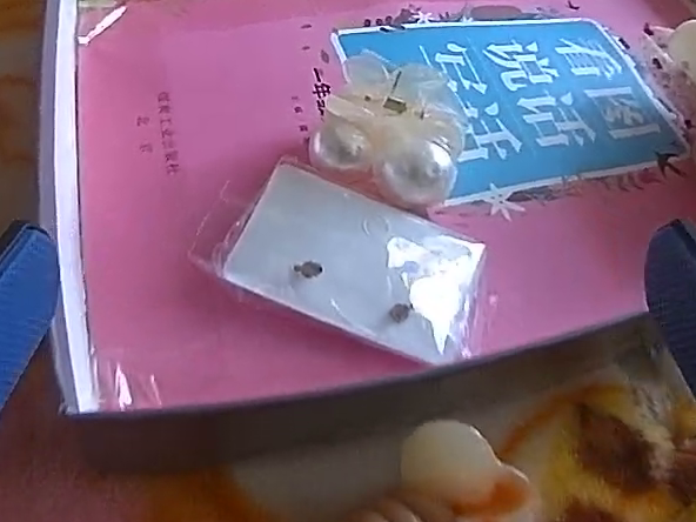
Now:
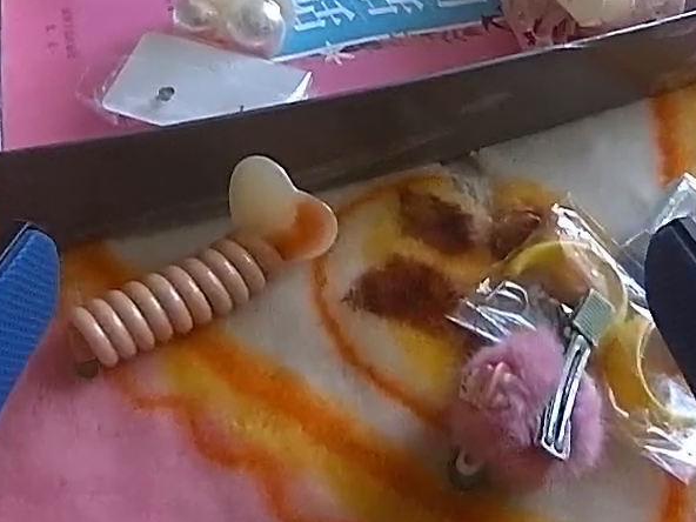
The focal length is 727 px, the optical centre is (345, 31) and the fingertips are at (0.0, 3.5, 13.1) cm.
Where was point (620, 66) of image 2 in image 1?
out of view
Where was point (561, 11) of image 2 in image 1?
out of view
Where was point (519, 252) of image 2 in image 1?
out of view
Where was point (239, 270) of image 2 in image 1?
out of view
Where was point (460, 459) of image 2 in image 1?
out of view
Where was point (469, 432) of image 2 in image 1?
out of view
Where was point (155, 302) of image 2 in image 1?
out of view
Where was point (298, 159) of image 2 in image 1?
[482, 395]
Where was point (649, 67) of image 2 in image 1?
out of view
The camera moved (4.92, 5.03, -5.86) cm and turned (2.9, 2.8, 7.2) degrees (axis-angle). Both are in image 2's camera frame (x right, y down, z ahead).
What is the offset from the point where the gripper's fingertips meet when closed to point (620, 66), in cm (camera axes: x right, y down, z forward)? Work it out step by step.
Match in image 1: out of view, so can't triangulate
Depth by eye ~ 24.8 cm
Right of the camera ~ 9.9 cm
Down from the camera ~ 1.3 cm
Offset = (right, down, depth) - fingertips = (9.9, 1.3, 24.8) - (0.0, 3.5, 13.1) = (9.9, -2.2, 11.7) cm
If I closed now, would that point be between the fingertips? no
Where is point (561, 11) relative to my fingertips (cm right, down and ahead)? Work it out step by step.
Match in image 1: out of view, so can't triangulate
Depth by eye ~ 27.2 cm
Right of the camera ~ 8.3 cm
Down from the camera ~ -0.8 cm
Offset = (right, down, depth) - fingertips = (8.3, -0.8, 27.2) - (0.0, 3.5, 13.1) = (8.3, -4.3, 14.1) cm
If I closed now, would that point be between the fingertips? no
